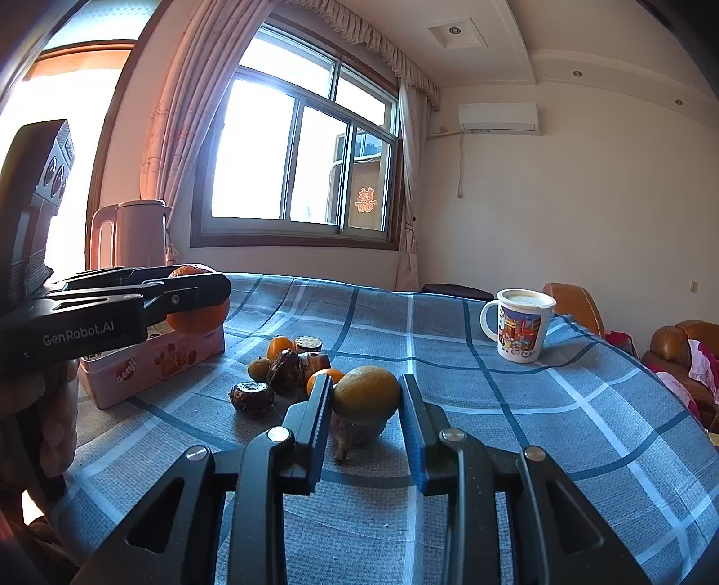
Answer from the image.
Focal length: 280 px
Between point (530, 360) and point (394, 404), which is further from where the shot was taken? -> Point (530, 360).
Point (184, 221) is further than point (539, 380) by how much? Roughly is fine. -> 73 centimeters.
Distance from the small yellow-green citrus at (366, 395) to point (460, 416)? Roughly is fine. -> 18 centimeters.
